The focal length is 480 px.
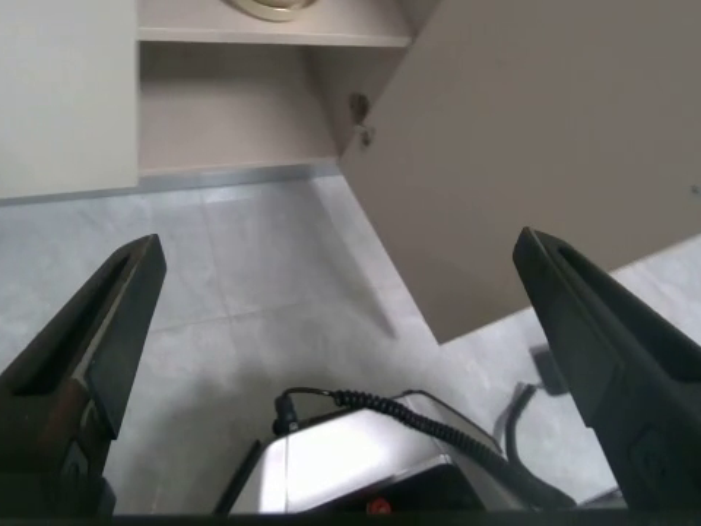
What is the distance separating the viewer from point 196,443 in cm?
72.2

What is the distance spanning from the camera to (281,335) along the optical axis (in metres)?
0.841

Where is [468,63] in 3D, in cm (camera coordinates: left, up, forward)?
(-14.1, 24.3, 58.8)

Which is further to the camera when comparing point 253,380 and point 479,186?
point 253,380

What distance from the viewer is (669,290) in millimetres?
1291

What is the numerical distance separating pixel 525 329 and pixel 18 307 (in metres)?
0.988

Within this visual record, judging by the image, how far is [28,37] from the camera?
42.8 centimetres

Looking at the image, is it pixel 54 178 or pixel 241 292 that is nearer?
pixel 54 178

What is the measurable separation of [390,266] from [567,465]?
0.531m

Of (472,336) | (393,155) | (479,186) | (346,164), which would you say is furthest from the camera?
(472,336)

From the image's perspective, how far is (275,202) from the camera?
3.083 feet

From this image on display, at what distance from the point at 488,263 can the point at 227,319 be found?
1.474 feet

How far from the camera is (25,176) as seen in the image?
608 mm

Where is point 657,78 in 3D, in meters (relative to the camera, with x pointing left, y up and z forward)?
(-0.267, 0.162, 0.432)

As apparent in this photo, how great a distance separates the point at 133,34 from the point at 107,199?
0.416 meters

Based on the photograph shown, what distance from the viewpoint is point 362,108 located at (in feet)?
2.614

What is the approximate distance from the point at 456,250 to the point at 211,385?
451 millimetres

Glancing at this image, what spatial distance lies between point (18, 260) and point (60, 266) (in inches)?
2.55

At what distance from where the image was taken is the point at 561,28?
0.485 m

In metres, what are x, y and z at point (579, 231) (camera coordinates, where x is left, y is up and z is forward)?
(-0.243, 0.033, 0.524)

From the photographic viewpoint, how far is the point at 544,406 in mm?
989

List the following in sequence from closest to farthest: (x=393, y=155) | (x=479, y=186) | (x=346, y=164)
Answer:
(x=479, y=186), (x=393, y=155), (x=346, y=164)
